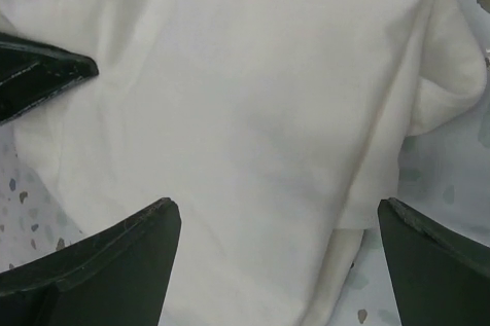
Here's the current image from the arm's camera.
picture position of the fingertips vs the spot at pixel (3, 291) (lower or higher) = higher
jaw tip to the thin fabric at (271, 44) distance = 8.5cm
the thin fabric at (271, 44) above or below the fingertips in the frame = above
